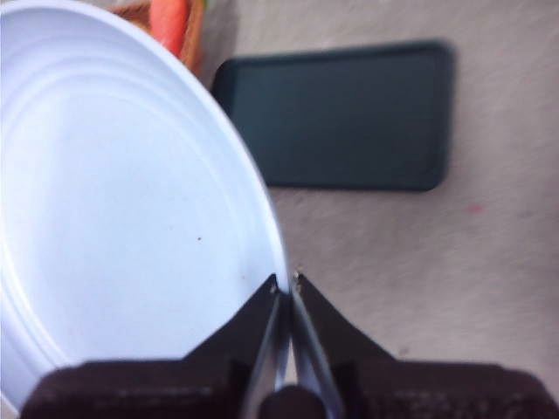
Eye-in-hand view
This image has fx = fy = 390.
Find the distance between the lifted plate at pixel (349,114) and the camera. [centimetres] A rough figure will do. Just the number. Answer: 40
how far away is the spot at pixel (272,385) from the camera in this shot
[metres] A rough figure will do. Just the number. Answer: 0.11
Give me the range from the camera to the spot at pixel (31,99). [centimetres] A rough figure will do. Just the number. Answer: 17
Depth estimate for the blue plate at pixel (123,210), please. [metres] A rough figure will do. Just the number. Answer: 0.17
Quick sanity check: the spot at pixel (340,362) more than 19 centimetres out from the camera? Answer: no
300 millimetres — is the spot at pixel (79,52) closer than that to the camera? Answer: yes
